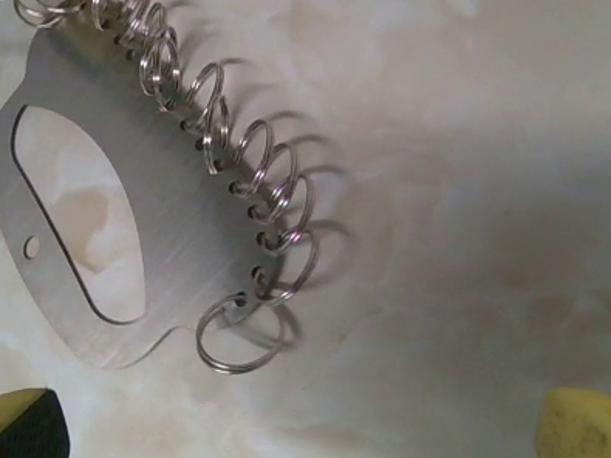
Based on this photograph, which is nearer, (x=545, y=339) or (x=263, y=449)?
(x=545, y=339)

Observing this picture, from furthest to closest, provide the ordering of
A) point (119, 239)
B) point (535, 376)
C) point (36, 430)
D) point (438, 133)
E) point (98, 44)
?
1. point (98, 44)
2. point (119, 239)
3. point (438, 133)
4. point (535, 376)
5. point (36, 430)

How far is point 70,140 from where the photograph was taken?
0.213 metres

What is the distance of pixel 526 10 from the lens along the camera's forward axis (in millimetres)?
151

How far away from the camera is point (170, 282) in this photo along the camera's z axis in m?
0.179

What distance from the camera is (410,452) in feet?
0.458

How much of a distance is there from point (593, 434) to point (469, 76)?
99 millimetres

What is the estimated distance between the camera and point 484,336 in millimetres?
139

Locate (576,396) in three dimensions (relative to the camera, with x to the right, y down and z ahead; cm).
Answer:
(3.8, 2.3, 8.7)

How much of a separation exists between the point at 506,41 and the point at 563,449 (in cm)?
10.2

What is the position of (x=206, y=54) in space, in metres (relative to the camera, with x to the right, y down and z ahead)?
(-0.032, -0.057, 0.195)

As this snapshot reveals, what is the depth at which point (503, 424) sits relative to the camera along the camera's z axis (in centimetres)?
13.3

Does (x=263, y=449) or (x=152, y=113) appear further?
(x=152, y=113)

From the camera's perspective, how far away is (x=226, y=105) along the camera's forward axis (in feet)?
0.610

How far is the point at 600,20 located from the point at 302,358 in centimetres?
11.0

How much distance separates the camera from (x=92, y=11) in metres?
0.224

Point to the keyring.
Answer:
(98, 231)

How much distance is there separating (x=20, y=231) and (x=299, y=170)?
109mm
